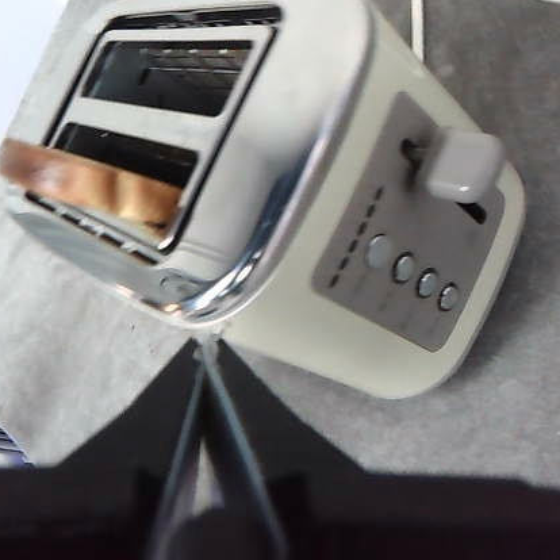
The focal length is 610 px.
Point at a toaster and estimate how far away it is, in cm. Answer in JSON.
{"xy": [336, 231], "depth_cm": 23.0}
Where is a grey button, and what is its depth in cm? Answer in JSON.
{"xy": [426, 286], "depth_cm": 27.3}
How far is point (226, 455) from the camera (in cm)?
10.0
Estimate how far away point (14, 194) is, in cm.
37.9
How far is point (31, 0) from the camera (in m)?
1.428
